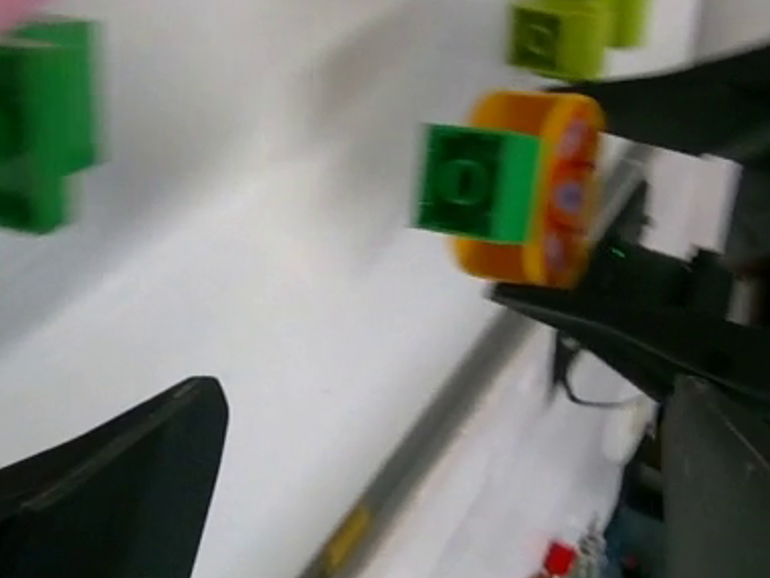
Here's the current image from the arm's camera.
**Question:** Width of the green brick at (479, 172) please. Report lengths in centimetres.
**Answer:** 3.4 centimeters

